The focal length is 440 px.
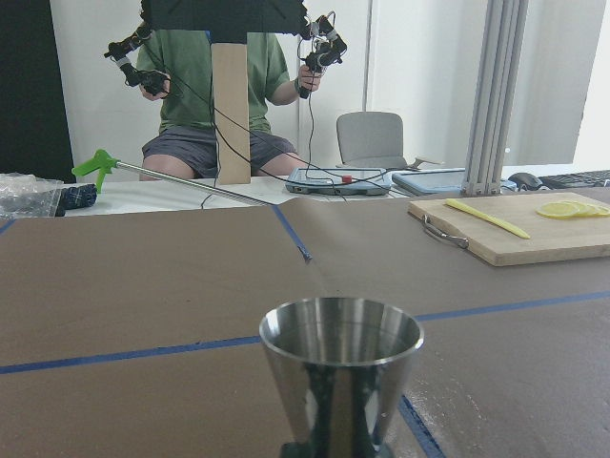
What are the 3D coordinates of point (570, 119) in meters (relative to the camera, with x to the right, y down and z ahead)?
(1.462, -0.617, 2.439)

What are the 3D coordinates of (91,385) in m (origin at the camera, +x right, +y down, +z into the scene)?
(-0.156, 0.112, 0.322)

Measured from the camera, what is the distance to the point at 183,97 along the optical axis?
1.655 meters

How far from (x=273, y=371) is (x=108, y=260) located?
0.411 metres

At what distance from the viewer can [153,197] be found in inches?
46.46

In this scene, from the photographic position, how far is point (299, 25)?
1.252m

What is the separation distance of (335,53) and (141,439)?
4.167ft

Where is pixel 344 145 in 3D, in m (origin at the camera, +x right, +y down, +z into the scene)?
(0.209, -0.461, 2.377)

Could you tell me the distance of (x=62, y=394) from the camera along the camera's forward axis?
31.3 cm

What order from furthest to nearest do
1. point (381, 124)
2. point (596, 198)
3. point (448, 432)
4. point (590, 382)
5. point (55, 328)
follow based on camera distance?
point (381, 124), point (596, 198), point (55, 328), point (590, 382), point (448, 432)

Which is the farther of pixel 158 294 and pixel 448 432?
pixel 158 294

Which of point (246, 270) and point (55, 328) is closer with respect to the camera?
point (55, 328)

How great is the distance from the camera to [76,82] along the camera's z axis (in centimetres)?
225.2

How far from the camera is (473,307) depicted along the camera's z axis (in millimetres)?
437

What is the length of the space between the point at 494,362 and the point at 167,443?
25.1cm

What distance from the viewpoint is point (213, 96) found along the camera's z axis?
126.1 cm

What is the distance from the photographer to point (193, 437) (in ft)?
0.910

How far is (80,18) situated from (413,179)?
1890 millimetres

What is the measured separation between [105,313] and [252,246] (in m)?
0.212

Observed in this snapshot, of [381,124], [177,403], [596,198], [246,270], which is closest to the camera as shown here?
[177,403]

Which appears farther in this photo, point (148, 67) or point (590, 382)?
point (148, 67)

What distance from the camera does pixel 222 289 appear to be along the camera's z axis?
46.7cm

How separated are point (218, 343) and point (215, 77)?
3.393 feet
